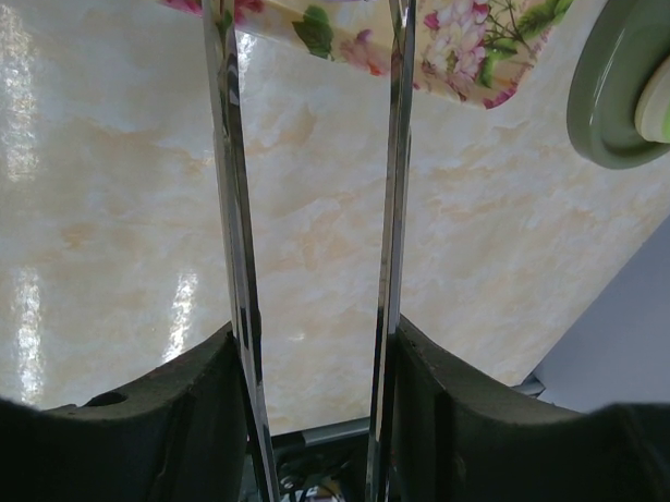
What's the distance to the spot at (216, 194) from the camera position? 20.7 cm
Tell me how far into the scene the spot at (472, 254) sits, measured from the camera. 33.0 cm
Find the depth of the spot at (53, 290). 20.1 cm
What is the distance between the spot at (386, 89) and the spot at (643, 60), measured point to point? 17.9 cm
I'd like the distance from the camera to the spot at (118, 178). 18.2 cm
What distance is the spot at (368, 245) from the camera at? 27.5 cm
